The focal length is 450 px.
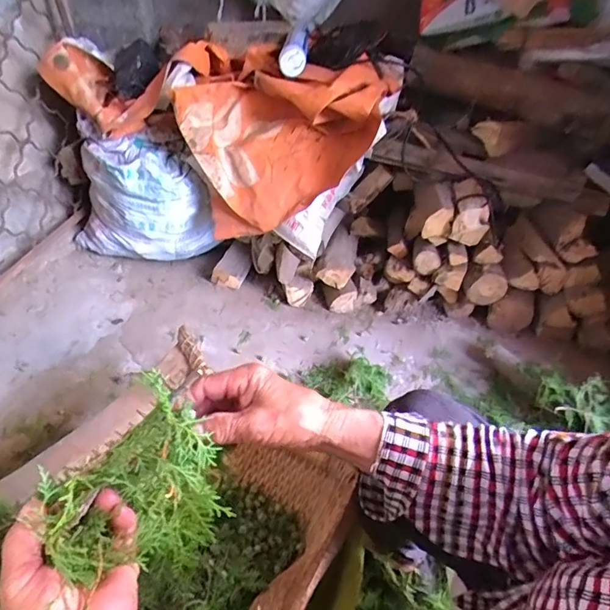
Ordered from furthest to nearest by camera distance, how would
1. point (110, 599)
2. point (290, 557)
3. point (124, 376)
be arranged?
point (124, 376)
point (290, 557)
point (110, 599)

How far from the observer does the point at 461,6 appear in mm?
1129

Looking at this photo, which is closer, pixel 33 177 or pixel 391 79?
pixel 391 79

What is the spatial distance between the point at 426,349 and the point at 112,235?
3.149 feet

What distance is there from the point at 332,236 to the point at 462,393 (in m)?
0.563

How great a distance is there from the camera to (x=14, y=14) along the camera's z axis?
3.862 ft

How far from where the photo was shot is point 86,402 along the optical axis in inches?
38.84

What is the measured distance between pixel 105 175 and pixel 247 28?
589 millimetres

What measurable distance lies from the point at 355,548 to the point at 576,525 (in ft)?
1.111

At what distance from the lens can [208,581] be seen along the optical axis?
56.2cm

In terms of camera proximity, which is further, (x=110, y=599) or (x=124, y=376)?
(x=124, y=376)

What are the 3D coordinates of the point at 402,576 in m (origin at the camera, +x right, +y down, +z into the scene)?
(0.148, 0.413, 0.688)

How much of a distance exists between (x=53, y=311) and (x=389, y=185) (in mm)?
1013

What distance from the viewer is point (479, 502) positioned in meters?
0.358

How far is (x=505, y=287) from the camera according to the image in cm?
122.1

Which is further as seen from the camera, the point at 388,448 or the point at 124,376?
the point at 124,376

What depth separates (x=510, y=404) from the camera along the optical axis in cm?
108.4

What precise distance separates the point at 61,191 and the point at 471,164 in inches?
47.17

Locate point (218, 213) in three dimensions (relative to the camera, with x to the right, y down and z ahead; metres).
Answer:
(-0.233, -0.244, 1.208)

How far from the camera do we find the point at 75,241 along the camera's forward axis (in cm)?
140.9

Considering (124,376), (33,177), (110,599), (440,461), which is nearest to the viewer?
(110,599)

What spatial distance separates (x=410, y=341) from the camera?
47.49 inches

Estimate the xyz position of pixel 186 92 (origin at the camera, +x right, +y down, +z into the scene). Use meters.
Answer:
(-0.286, -0.513, 1.090)
